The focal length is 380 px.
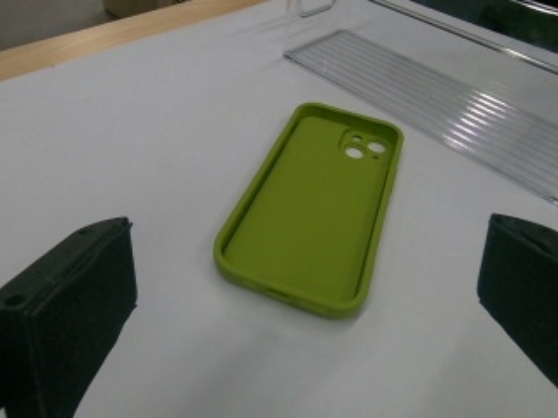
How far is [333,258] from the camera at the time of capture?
19.7cm

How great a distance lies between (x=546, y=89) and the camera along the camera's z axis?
0.282m

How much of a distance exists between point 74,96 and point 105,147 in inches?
2.69

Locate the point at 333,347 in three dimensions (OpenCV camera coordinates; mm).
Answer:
(24, 61, 166)

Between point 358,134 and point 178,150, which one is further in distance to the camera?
point 358,134

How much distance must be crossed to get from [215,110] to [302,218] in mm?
118

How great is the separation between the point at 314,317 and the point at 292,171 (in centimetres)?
9.7

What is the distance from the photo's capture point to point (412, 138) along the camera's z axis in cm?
27.4

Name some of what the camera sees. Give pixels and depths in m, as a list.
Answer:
- case [313,209]: 0.218 m

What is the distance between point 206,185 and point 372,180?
0.337 ft

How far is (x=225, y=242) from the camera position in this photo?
0.195 meters

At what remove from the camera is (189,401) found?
0.146 m

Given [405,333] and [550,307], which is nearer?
[550,307]

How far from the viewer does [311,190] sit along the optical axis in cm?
22.8

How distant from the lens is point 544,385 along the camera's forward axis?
0.163m

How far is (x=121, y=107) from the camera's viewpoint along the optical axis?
0.890 ft

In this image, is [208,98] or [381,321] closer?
[381,321]

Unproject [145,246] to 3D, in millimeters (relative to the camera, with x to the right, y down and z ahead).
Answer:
(-69, 19, 192)
